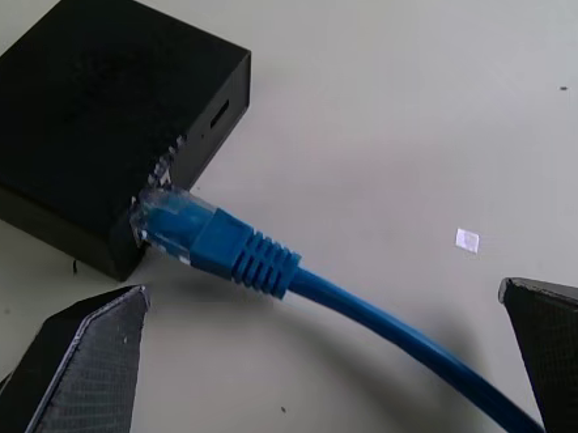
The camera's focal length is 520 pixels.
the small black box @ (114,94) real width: 0.050 meters
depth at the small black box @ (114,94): 0.111 meters
